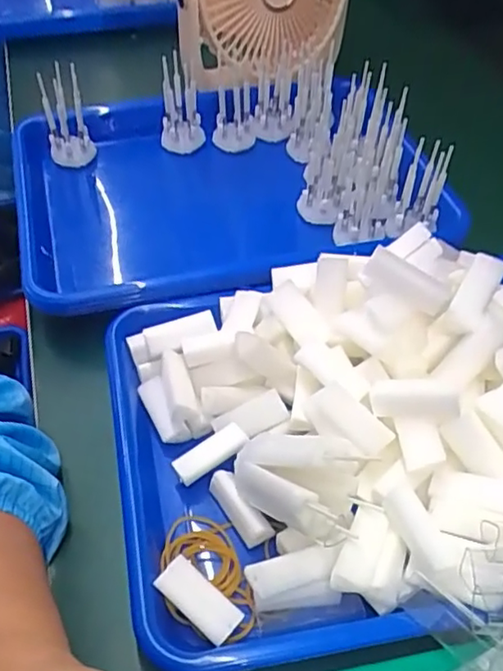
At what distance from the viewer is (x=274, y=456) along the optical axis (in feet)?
1.028

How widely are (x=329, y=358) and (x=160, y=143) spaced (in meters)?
0.313

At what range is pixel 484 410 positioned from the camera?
1.073ft

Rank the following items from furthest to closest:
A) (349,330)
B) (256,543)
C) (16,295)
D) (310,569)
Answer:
(16,295), (349,330), (256,543), (310,569)

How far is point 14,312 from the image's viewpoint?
0.937 metres

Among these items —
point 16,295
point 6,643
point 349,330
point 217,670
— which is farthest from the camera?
point 16,295

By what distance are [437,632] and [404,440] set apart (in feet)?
0.336

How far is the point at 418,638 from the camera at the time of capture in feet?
0.901

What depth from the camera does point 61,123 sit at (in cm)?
53.7

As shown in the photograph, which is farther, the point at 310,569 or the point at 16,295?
the point at 16,295

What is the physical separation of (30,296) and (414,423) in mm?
264

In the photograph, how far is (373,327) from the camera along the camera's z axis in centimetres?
34.5

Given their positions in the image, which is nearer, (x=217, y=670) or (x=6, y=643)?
(x=6, y=643)

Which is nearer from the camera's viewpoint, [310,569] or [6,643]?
[6,643]

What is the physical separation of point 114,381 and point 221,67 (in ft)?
1.210

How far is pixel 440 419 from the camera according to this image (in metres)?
0.325

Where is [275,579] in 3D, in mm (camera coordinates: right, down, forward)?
(12, 122, 289)

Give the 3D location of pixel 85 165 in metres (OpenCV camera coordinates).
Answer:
(-0.147, -0.147, 0.561)

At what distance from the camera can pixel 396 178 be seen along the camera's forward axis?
1.725ft

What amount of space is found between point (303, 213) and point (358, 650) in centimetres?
34.9

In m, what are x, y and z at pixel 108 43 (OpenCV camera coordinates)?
(-0.163, -0.322, 0.738)

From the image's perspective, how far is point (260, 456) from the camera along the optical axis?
0.318 meters

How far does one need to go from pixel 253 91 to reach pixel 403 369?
13.24 inches
